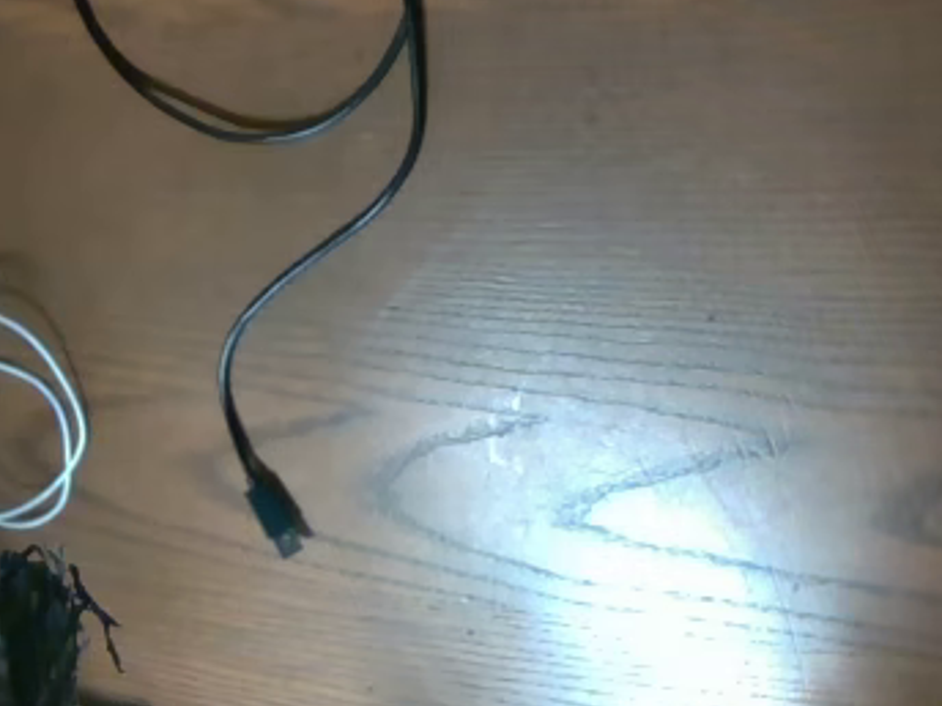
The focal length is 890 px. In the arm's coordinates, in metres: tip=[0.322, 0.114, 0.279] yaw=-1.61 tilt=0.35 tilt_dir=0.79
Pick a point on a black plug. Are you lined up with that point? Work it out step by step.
Black plug: pixel (269, 496)
Where the gripper would land: (678, 269)
Gap right in the image ≈ -0.195 m
Gap up in the image ≈ -0.123 m
Image right, in the arm's axes = (cos(yaw), sin(yaw)) = (cos(-1.61), sin(-1.61)) = (-0.039, -0.999)
Image up, in the arm's axes = (-sin(yaw), cos(yaw)) = (0.999, -0.039)
Move = gap right · image right + gap up · image up = -0.195 · (-0.039, -0.999) + (-0.123) · (0.999, -0.039) = (-0.115, 0.200) m
Goal = tip + move = (0.322, 0.114) + (-0.115, 0.200) = (0.207, 0.314) m
Distance to move = √((-0.115)² + 0.200²) = 0.231 m
Lined up (within 0.02 m)? 0.231 ≥ 0.02, so no
